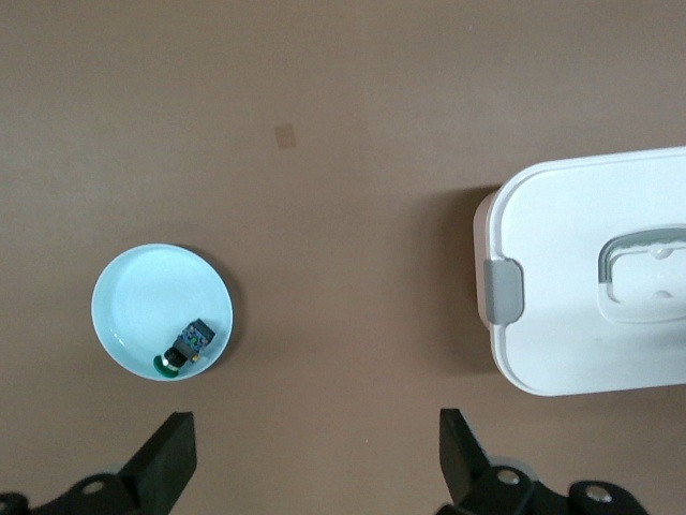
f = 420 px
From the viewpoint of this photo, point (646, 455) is 59.8 cm away.
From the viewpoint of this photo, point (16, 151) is 53.0 cm away.
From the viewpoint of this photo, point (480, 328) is 56.9 cm away.
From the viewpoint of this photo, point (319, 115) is 52.6 cm away.
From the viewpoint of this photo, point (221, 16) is 50.8 cm away.
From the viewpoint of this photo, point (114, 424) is 58.7 cm away.
